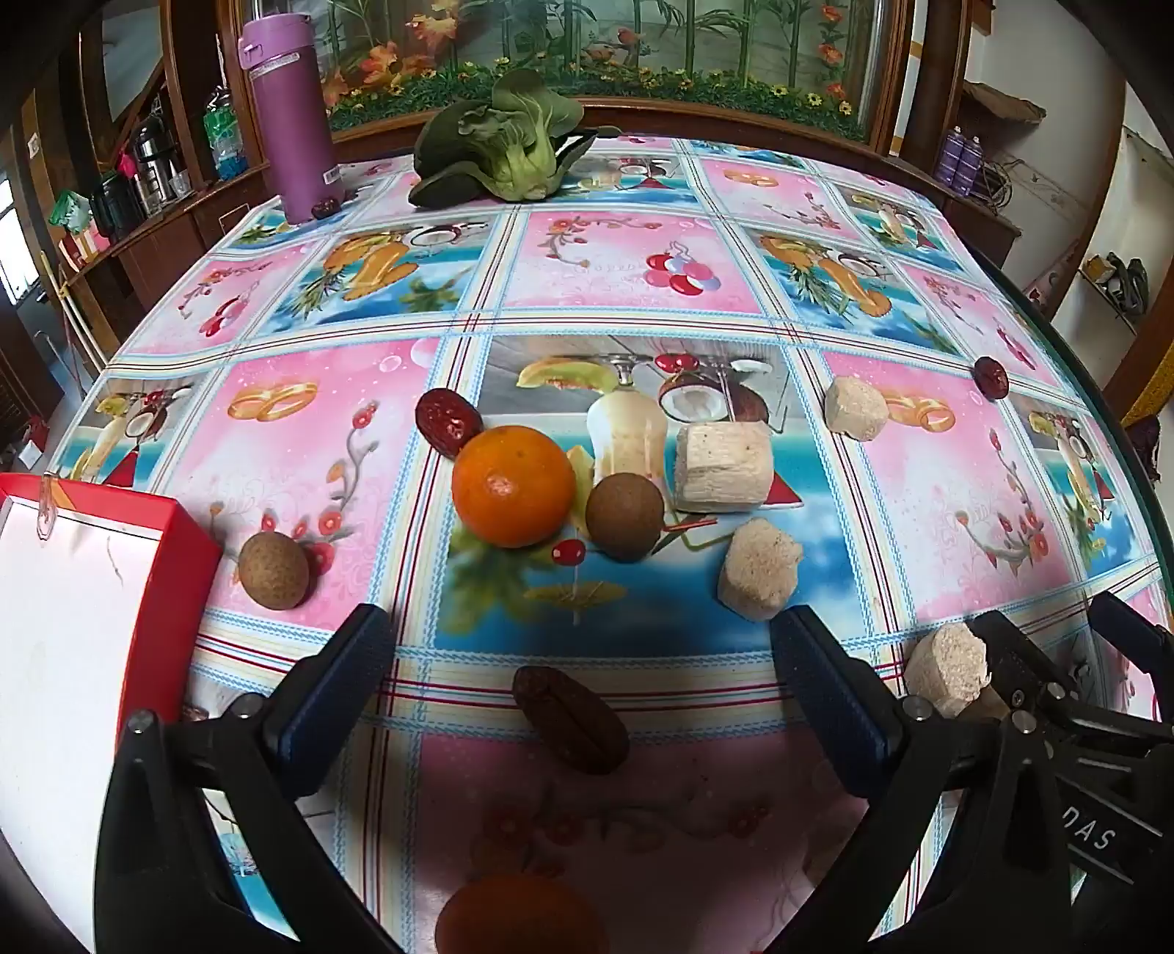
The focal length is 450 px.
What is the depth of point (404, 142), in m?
0.838
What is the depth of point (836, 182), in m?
0.338
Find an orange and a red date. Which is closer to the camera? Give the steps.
Orange: at (513, 486), depth ~ 10.9 cm
Red date: at (570, 720), depth ~ 8.8 cm
Comparison: 8.8 < 10.9
Closer to the camera: red date
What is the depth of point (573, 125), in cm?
25.8
